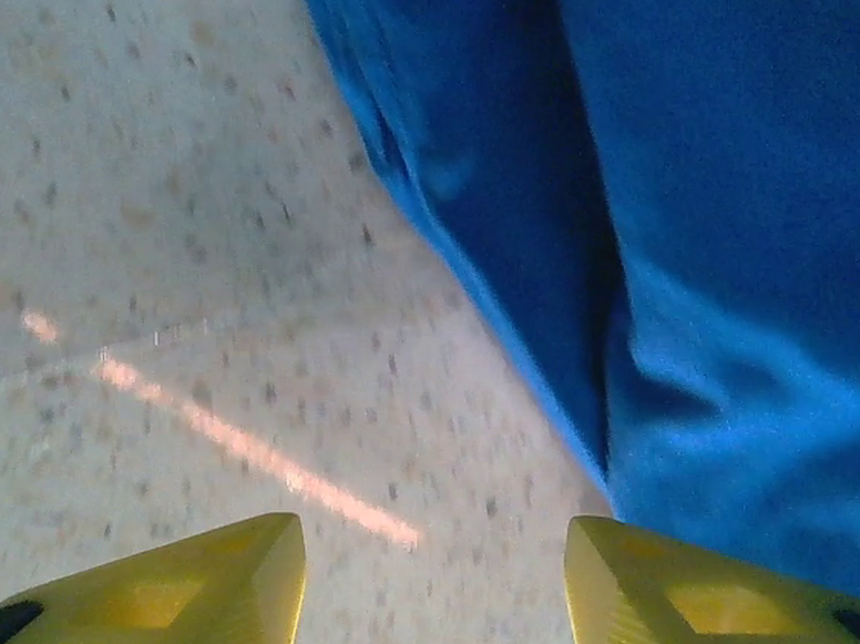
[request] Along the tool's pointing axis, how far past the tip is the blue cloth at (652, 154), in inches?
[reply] 1.2 inches in the pointing direction.
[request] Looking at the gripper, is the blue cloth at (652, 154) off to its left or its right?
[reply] Right!
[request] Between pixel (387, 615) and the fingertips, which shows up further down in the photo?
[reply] Pixel (387, 615) is further down in the photo.
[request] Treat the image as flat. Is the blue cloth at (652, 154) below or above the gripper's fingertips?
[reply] The blue cloth at (652, 154) appears above the gripper's fingertips in the image.
